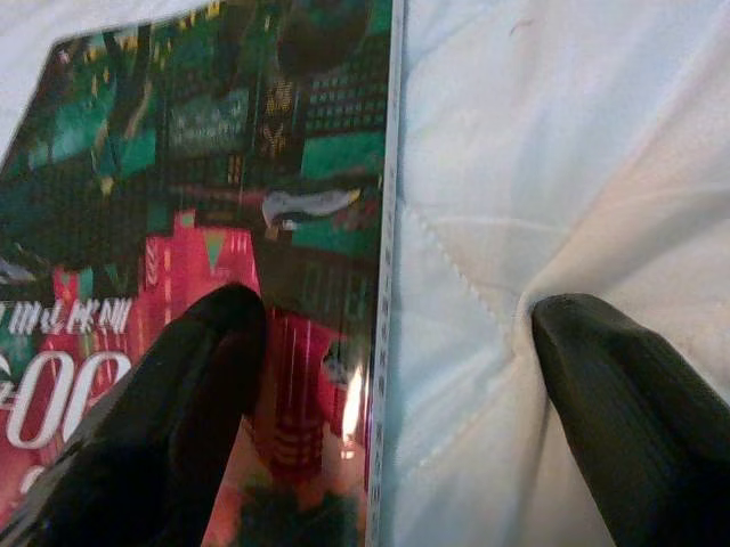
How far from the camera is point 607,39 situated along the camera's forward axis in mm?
104

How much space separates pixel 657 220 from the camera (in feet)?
0.304

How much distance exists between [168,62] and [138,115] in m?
0.021

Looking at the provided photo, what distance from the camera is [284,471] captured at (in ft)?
0.309

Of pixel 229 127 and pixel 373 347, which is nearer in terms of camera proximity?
pixel 373 347

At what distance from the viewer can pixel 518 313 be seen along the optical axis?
9.9 cm

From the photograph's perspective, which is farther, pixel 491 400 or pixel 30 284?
pixel 30 284

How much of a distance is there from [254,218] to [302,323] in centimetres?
3.1

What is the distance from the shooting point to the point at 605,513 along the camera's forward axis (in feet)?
0.243

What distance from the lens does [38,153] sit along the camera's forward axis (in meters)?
0.155

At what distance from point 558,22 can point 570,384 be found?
0.084 meters

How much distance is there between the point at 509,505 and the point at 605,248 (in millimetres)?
55

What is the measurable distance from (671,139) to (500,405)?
66mm

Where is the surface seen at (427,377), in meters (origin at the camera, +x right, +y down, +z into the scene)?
(0.013, 0.023, 0.097)

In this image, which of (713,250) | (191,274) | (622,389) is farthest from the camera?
(191,274)

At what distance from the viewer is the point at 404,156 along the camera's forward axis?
0.113 metres

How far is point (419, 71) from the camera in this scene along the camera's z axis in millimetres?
118

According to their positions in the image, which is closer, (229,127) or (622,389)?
(622,389)

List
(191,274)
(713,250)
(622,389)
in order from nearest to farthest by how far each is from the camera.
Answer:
(622,389) < (713,250) < (191,274)

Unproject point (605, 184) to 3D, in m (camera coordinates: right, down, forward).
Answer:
(0.051, -0.018, 0.098)

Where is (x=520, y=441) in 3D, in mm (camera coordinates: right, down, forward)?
(30, 34, 90)

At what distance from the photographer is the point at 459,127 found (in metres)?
0.112

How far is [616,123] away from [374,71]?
2.32 inches
